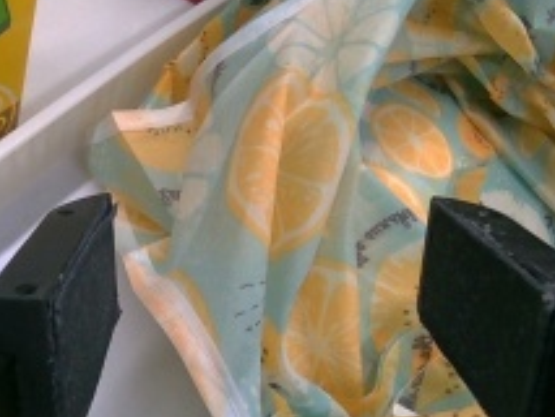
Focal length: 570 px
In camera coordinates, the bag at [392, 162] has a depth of 28 cm.
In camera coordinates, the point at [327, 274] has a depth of 16 cm.
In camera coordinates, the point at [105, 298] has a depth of 9 cm.
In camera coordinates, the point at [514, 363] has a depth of 8 cm.
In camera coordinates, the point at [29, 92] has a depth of 21 cm.
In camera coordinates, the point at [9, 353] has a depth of 7 cm.
